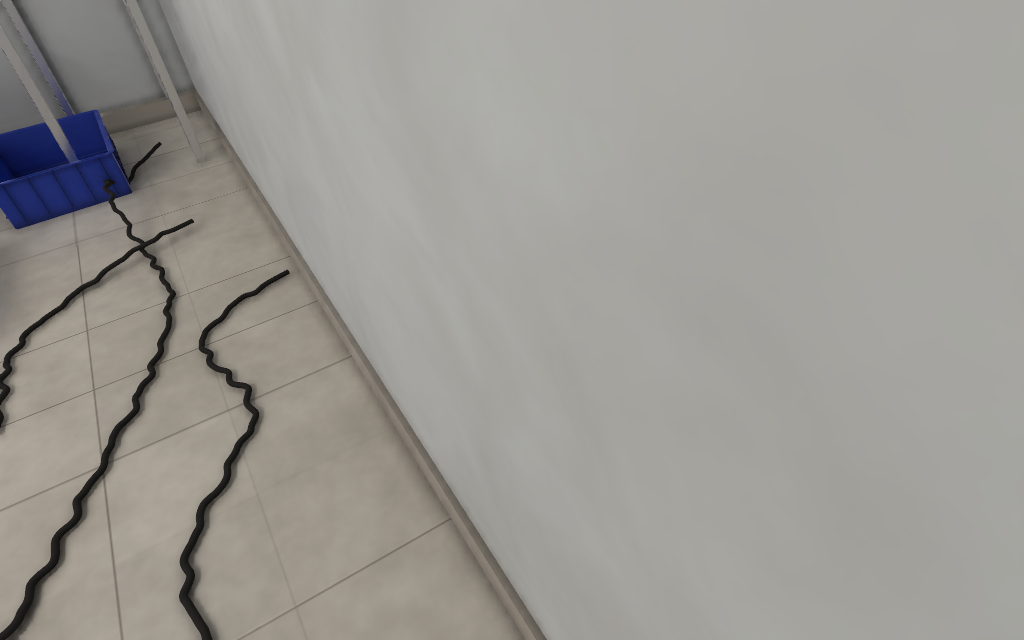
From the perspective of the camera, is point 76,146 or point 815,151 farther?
point 76,146

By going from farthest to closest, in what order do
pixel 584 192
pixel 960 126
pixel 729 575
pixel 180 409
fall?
pixel 180 409 > pixel 729 575 > pixel 584 192 > pixel 960 126

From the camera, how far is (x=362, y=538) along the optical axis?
128.6 centimetres

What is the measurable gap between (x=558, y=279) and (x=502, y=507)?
0.555m

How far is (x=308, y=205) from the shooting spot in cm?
138.7

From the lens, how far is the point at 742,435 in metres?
0.335

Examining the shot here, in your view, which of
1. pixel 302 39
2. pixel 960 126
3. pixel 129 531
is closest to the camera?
pixel 960 126

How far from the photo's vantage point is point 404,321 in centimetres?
98.7

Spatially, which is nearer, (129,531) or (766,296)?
(766,296)

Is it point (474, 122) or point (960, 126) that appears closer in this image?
point (960, 126)

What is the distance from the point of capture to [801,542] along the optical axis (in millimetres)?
328

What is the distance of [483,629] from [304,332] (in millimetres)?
1015

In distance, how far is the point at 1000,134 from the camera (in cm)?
17.4

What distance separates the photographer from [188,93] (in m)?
3.150

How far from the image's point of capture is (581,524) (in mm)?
630

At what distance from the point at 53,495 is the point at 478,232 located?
1.436 metres

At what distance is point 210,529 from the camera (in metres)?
1.331

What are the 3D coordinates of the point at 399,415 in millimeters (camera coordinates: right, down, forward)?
(-256, 217, 1412)

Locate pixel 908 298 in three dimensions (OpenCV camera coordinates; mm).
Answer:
(140, -8, 219)

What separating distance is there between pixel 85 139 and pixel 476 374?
295.5 centimetres

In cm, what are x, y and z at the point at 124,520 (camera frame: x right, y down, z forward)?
(-85.2, 44.1, 136.6)

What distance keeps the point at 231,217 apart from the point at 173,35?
1337 mm

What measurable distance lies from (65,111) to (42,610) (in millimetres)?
2597
